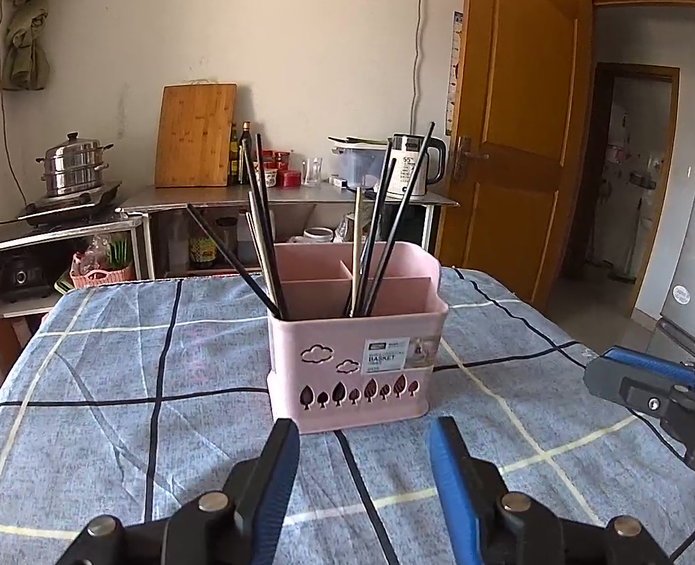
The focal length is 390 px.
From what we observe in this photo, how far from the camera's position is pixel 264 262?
282mm

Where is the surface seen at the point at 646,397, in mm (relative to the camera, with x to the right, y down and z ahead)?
(124, 44, 120)

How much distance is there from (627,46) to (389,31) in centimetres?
225.5

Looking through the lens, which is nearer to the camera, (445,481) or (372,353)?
(445,481)

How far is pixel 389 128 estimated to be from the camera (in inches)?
67.55

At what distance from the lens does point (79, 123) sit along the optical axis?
1270mm

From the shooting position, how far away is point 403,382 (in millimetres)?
337

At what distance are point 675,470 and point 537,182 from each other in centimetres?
164.3

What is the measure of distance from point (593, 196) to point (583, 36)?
190.0cm

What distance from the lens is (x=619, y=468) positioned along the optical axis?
273mm

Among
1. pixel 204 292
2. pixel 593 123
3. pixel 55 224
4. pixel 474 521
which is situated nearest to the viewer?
pixel 474 521

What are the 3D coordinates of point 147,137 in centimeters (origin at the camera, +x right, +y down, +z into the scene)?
(-84.2, -63.4, 141.0)

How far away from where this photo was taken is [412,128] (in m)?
1.744

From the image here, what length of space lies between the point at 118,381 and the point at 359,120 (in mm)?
1581

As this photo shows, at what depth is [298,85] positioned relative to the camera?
1.525 meters

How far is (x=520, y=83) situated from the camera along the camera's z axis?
1419mm

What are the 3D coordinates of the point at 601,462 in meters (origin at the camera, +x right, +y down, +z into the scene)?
(0.243, 0.164, 0.282)

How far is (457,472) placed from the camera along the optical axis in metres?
0.085

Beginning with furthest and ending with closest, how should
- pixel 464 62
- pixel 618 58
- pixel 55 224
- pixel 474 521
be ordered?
1. pixel 618 58
2. pixel 464 62
3. pixel 55 224
4. pixel 474 521

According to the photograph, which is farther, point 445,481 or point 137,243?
point 137,243

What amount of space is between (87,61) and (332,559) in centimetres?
186.5

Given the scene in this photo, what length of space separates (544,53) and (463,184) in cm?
79.7
